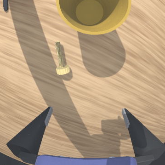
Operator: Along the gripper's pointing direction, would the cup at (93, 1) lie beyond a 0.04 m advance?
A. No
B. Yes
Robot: B
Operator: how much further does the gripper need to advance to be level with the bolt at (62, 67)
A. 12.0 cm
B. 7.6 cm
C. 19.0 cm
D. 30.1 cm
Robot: B
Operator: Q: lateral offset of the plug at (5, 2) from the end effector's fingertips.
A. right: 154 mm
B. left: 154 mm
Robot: B
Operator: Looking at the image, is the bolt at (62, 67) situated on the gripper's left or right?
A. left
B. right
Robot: A
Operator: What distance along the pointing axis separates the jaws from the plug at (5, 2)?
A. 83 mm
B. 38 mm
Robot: A
